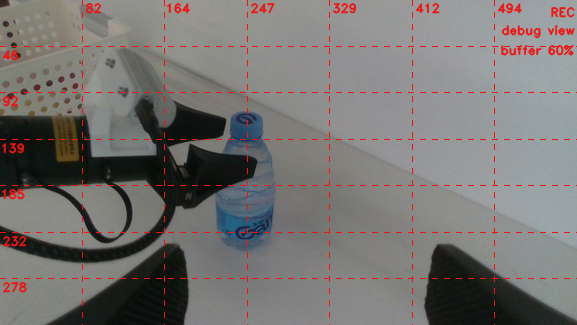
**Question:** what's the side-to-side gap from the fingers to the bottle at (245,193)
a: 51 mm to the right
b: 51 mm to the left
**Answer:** b

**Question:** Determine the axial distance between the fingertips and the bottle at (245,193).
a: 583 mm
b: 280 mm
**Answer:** b

